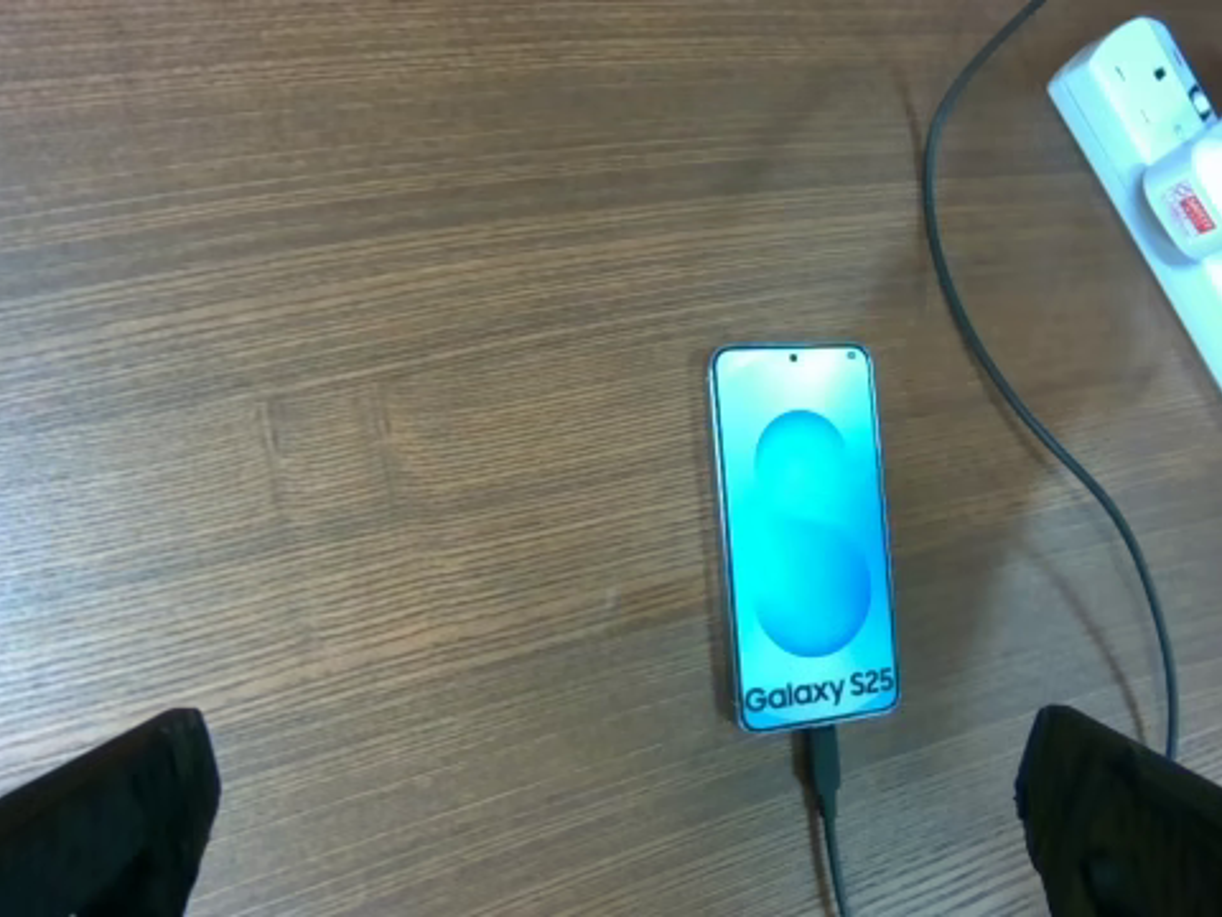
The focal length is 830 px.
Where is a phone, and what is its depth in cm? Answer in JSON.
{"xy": [793, 390], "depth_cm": 32.4}
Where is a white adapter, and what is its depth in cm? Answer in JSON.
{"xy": [1126, 92], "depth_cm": 36.5}
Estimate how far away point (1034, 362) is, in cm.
36.9
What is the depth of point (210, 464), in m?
0.27
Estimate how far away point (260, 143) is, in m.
0.28
